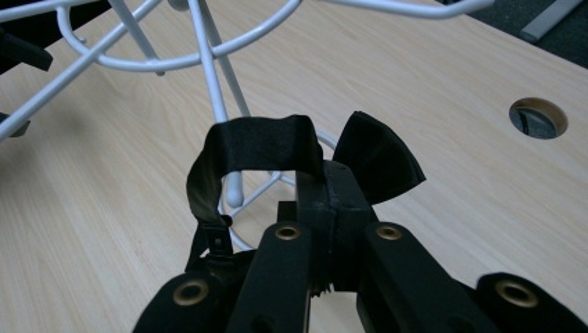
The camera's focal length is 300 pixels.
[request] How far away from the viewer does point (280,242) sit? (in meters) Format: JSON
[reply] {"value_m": 0.071}
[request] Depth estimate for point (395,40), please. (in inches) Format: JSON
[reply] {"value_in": 14.0}
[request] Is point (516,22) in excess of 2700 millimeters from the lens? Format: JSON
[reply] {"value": false}
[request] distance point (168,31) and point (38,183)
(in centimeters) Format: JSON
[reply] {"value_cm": 25.2}
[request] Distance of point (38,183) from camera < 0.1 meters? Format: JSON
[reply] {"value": false}
